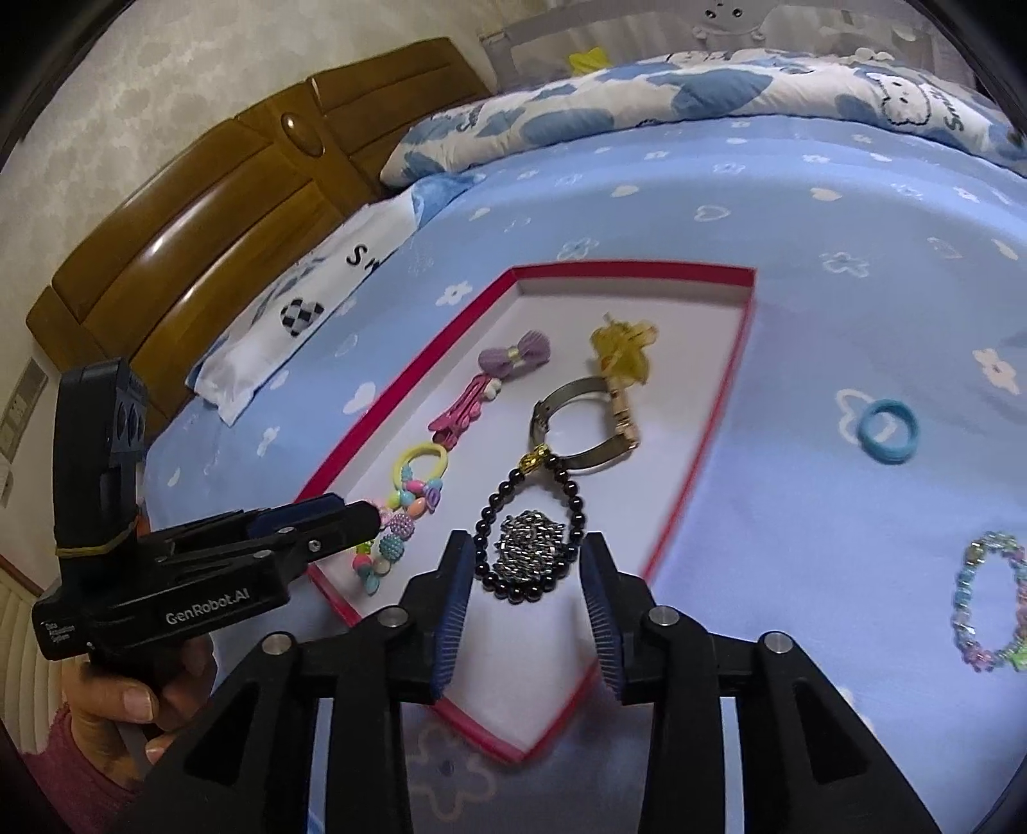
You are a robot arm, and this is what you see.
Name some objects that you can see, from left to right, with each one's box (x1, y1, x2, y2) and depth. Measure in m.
- white tray with red rim: [300, 261, 754, 762], 0.137 m
- yellow hair tie: [392, 443, 448, 491], 0.235 m
- pink hair clip: [427, 374, 502, 451], 0.235 m
- black bead bracelet: [473, 443, 586, 605], 0.156 m
- purple bow hair clip: [478, 330, 551, 380], 0.247 m
- silver metal chain: [493, 510, 566, 583], 0.168 m
- yellow hair claw: [590, 314, 658, 387], 0.208 m

